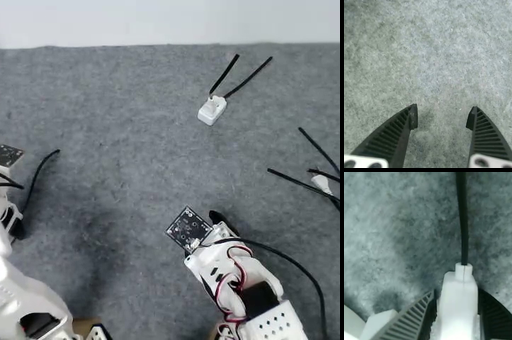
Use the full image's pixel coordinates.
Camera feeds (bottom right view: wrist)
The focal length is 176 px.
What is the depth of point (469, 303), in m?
0.104
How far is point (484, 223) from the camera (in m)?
0.100
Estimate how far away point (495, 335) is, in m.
0.083
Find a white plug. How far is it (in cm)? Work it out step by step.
Location: (459, 300)
Opposite edges: (438, 310), (477, 312)
Size in the image = √((477 − 438)² + (312 − 310)²) = 39 px
Actual size ≈ 2.3 cm
Depth = focal length × actual size / size in the image = 176 × 2.3 / 39 = 10.4 cm
